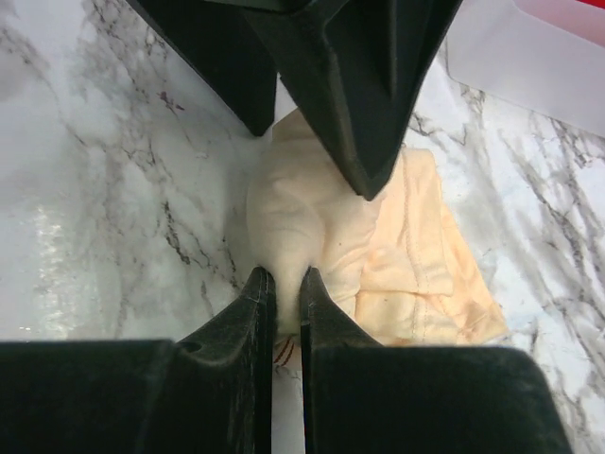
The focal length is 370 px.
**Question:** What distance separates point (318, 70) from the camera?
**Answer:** Maybe 7.7cm.

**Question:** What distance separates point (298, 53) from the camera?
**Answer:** Maybe 7.6cm.

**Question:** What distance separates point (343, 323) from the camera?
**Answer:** Maybe 8.8cm.

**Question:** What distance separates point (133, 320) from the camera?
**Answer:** Maybe 14.7cm.

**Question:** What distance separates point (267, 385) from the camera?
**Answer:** Maybe 10.2cm.

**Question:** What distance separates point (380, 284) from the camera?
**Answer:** Maybe 15.7cm.

